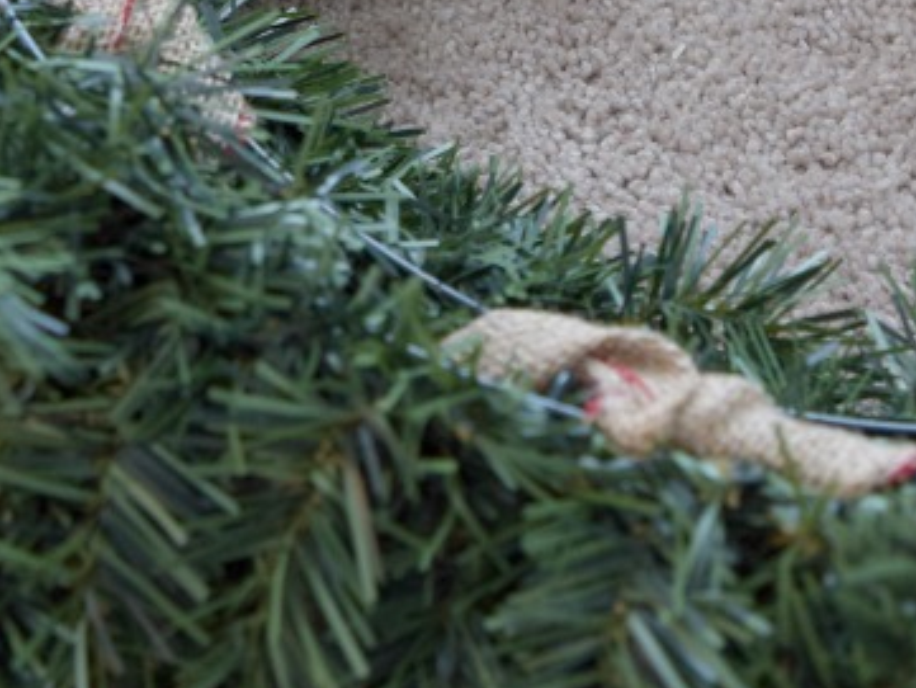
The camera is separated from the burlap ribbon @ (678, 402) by 85.0 cm.
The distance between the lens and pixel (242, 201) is 88.3 cm.
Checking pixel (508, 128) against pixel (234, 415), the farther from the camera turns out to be pixel (508, 128).
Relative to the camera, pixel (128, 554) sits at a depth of 83.6 cm.
